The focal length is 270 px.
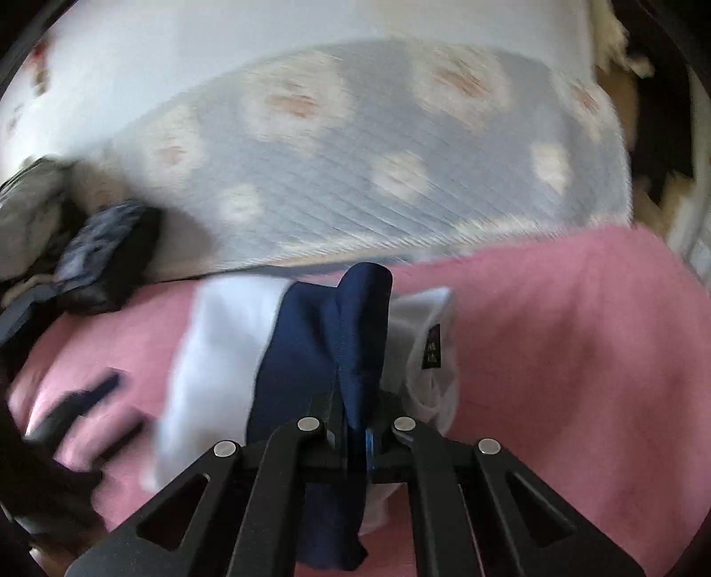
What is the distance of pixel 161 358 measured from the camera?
0.956ft

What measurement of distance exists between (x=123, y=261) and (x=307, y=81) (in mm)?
472

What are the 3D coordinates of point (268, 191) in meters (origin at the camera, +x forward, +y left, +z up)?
(0.437, 0.151, 0.188)

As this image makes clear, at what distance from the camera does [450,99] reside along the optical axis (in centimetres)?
34.6

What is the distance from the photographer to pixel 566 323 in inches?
9.47

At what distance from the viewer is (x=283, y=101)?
36.6cm

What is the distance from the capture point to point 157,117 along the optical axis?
1.208 feet

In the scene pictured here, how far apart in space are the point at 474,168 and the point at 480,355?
315 mm

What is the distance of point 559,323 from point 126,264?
69.8 centimetres

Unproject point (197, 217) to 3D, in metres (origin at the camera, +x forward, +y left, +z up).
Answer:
(0.463, 0.310, 0.161)

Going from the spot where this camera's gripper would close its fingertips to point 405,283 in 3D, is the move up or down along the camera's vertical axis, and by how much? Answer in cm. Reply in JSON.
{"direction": "up", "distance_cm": 5.7}

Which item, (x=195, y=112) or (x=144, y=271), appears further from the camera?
(x=144, y=271)

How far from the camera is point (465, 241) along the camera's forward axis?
1.355 feet

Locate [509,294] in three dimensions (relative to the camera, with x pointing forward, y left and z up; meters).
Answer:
(0.303, -0.191, 0.006)

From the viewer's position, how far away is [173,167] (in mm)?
426

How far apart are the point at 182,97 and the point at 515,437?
0.725 m

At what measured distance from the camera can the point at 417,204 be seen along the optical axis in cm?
42.3

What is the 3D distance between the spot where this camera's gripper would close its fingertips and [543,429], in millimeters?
189

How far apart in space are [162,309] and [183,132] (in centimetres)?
34.7

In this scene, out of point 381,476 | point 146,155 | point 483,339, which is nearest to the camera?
point 381,476

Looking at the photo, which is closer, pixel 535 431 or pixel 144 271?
pixel 535 431

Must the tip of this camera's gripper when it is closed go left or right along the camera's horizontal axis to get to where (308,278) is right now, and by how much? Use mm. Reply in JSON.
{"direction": "left", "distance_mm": 70}

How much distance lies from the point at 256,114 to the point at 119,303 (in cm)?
43.0

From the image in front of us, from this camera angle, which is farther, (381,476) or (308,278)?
(308,278)

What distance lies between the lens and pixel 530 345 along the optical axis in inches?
9.58

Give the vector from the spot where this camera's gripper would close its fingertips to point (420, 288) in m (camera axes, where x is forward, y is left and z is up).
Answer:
(0.219, -0.083, 0.051)

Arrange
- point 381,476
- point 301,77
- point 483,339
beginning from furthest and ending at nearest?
1. point 301,77
2. point 483,339
3. point 381,476
